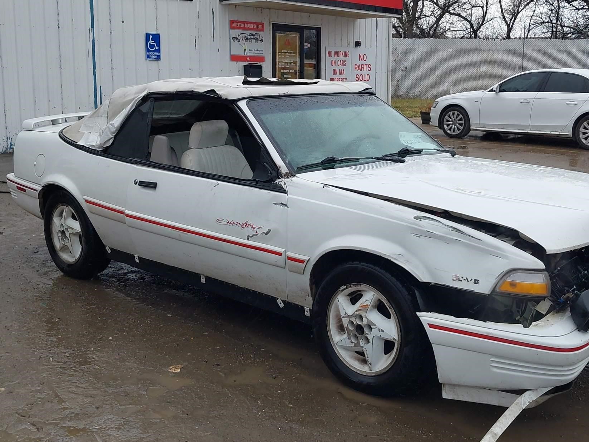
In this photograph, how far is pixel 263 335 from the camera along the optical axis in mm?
4513

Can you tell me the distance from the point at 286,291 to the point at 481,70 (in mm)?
26069

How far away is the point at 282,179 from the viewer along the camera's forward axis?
3.97 metres

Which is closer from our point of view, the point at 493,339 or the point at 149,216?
the point at 493,339

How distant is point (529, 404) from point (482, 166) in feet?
5.86

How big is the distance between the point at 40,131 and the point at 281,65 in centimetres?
1104

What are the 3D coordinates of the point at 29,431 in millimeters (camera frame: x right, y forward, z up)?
(-1207, 3412, -959)

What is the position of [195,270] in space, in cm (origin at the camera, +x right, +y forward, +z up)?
(-62, 456, -30)

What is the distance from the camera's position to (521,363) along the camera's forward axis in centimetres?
302

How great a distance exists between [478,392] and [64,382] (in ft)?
7.02

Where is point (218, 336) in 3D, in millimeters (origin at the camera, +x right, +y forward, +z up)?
(-465, 4505, -707)

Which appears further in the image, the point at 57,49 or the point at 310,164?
the point at 57,49

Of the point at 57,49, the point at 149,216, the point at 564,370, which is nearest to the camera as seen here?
the point at 564,370

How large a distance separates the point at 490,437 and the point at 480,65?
27.0 m

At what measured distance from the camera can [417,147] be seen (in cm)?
479

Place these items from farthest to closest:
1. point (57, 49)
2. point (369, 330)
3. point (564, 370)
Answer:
1. point (57, 49)
2. point (369, 330)
3. point (564, 370)

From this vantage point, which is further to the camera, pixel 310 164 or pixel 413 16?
pixel 413 16

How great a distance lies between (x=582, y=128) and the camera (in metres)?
13.0

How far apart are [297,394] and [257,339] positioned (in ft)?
2.55

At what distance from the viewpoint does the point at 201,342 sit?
4409 millimetres

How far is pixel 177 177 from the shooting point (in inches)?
180

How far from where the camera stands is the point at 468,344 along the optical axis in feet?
10.2

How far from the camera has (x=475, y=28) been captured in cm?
4262
